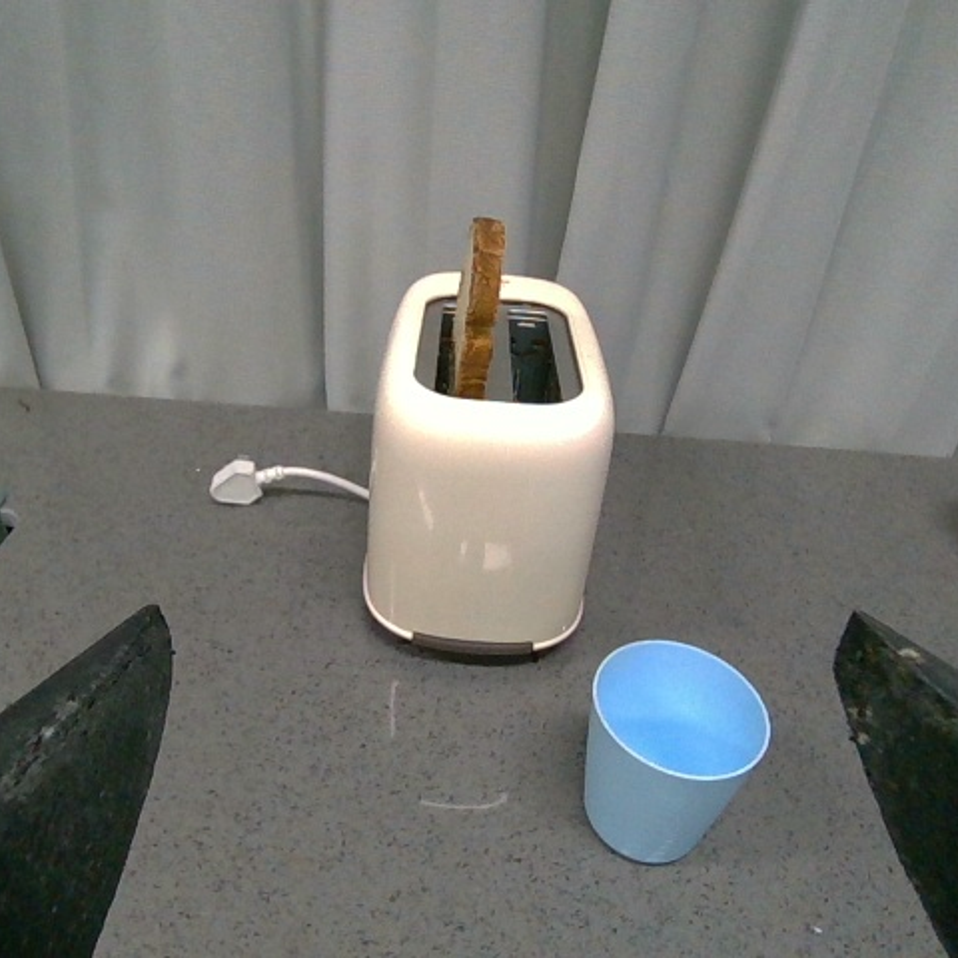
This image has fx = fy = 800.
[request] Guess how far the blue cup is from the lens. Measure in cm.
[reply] 40.0 cm from the camera.
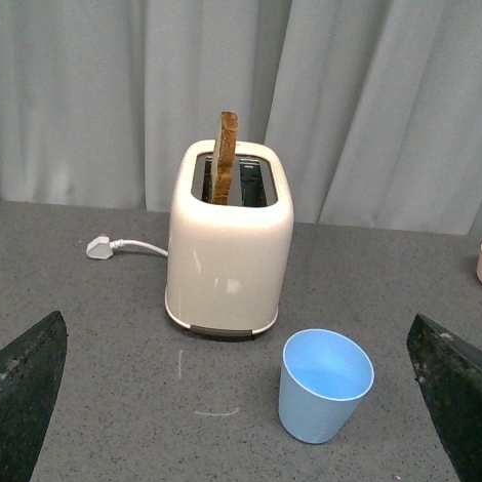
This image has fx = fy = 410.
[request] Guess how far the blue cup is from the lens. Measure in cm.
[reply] 39.9 cm from the camera.
